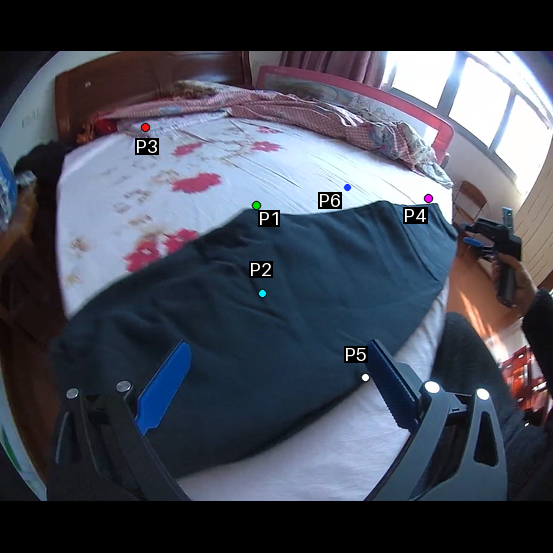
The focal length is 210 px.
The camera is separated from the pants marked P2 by 0.229 metres.
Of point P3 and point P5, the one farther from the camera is point P3.
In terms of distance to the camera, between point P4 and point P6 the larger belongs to point P4.
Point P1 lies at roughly 0.365 metres from the camera.
